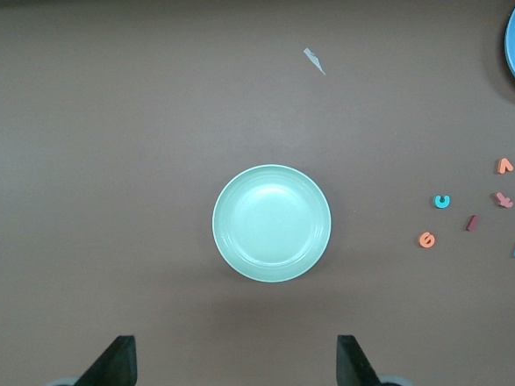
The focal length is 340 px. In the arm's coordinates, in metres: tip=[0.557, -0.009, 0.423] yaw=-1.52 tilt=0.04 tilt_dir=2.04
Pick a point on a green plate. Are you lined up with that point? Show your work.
Green plate: at (272, 223)
Going straight down, the gripper lands at: (263, 224)
Offset right in the picture ≈ 0.016 m
Offset up in the picture ≈ 0.003 m
Picture right, in the arm's axes = (cos(yaw), sin(yaw)) = (cos(-1.52), sin(-1.52)) = (0.051, -0.999)
Picture up, in the arm's axes = (-sin(yaw), cos(yaw)) = (0.999, 0.051)
Move = offset right · picture right + offset up · picture up = 0.016 · (0.051, -0.999) + 0.003 · (0.999, 0.051) = (0.004, -0.016) m
New position = tip + move = (0.557, -0.009) + (0.004, -0.016) = (0.561, -0.025) m
Distance to move = √(0.004² + (-0.016)²) = 0.016 m
Lined up (within 0.02 m)? 0.016 < 0.02, so yes
